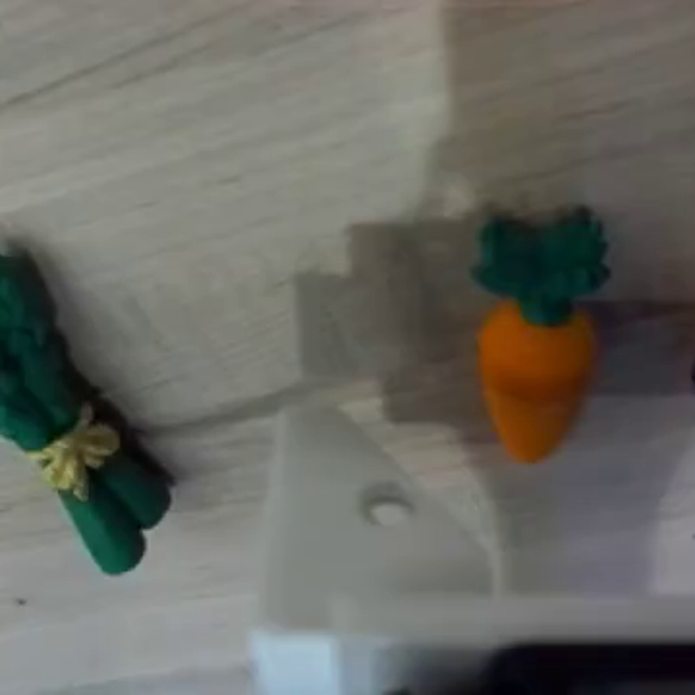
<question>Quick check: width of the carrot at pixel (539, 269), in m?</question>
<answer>Just about 0.027 m.</answer>
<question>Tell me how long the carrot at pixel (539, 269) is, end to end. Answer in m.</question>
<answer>Approximately 0.057 m.</answer>
